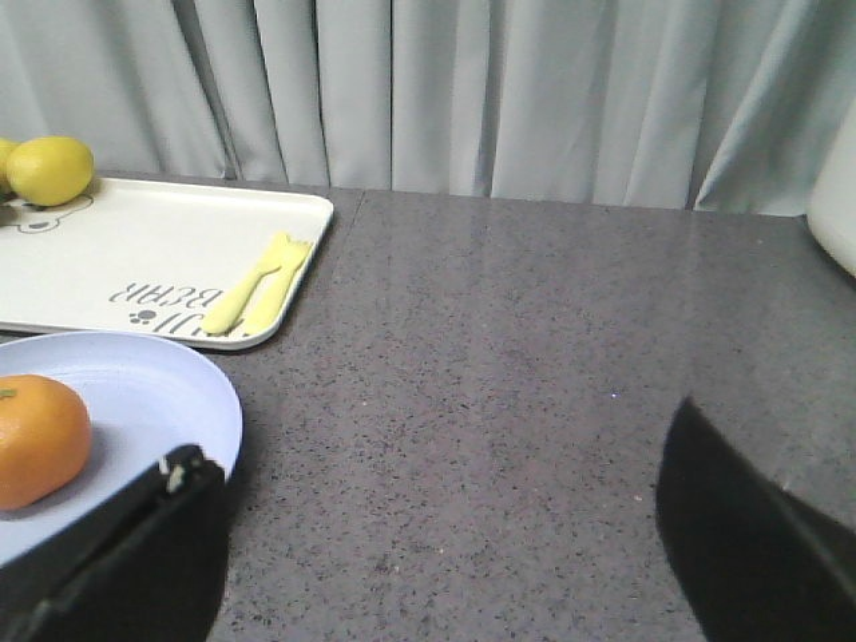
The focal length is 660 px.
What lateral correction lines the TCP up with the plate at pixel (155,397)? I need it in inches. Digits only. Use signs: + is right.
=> -7.1
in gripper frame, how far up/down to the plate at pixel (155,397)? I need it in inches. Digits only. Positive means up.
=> -5.4
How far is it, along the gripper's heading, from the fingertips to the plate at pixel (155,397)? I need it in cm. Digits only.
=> 28.3
